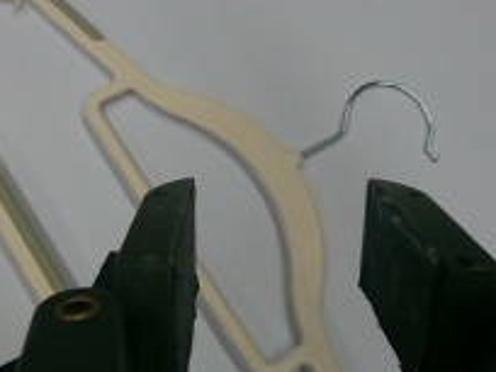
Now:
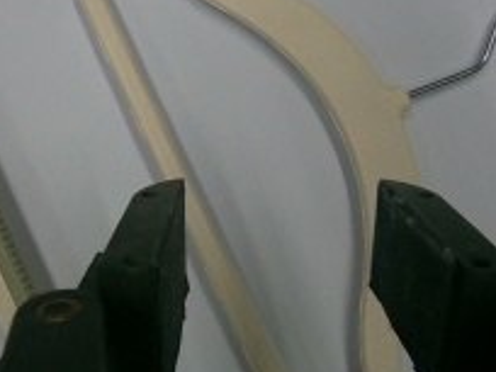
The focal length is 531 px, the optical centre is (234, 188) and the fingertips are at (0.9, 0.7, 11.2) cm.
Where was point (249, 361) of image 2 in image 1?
[223, 330]
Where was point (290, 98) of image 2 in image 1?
[228, 166]
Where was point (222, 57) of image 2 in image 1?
[181, 146]
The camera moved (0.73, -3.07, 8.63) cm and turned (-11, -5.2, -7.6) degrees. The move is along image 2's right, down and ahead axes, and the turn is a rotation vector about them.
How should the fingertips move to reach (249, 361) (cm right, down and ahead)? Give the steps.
Same point in image 1: (223, 330)
Lens distortion: small
With the camera's turn undone = (223, 330) rotated by (11, 5.2, 7.6) degrees = (259, 226)
Disparity in y = 226 − 361 = -135 px
Pixels from centre = 226 − 188 = 38 px
Depth = (focal length × move down − pixels from centre × move ahead) ÷ disparity = (531 × (-3.07) − 38 × 8.63) ÷ (-135) = (-1630.17 − 327.94) ÷ (-135) = -1958.11 ÷ (-135) = 14.5 cm
Right of the camera = (x − centre x) × depth ÷ focal length = (249 − 234) × 14.5 ÷ 531 = 0.4 cm
Down from the camera = (y − centre y) × depth ÷ focal length = (361 − 188) × 14.5 ÷ 531 = 4.7 cm
Offset = (right, down, depth) − fingertips = (0.4, 4.7, 14.5) − (0.9, 0.7, 11.2) = (-0.5, 4.0, 3.3) cm
Between the fingers? no
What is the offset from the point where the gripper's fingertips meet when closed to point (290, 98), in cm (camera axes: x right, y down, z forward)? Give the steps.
Same point in image 1: (228, 166)
Lens distortion: small
With the camera's turn undone = (228, 166) rotated by (11, 5.2, 7.6) degrees = (287, 64)
Disparity in y = 64 − 98 = -34 px
Pixels from centre = 64 − 188 = -124 px
Depth = (focal length × move down − pixels from centre × move ahead) ÷ disparity = (531 × (-3.07) − (-124) × 8.63) ÷ (-34) = (-1630.17 − (-1070.12)) ÷ (-34) = -560.05 ÷ (-34) = 16.5 cm
Right of the camera = (x − centre x) × depth ÷ focal length = (290 − 234) × 16.5 ÷ 531 = 1.7 cm
Down from the camera = (y − centre y) × depth ÷ focal length = (98 − 188) × 16.5 ÷ 531 = -2.8 cm
Offset = (right, down, depth) − fingertips = (1.7, -2.8, 16.5) − (0.9, 0.7, 11.2) = (0.8, -3.5, 5.3) cm
Between the fingers? no
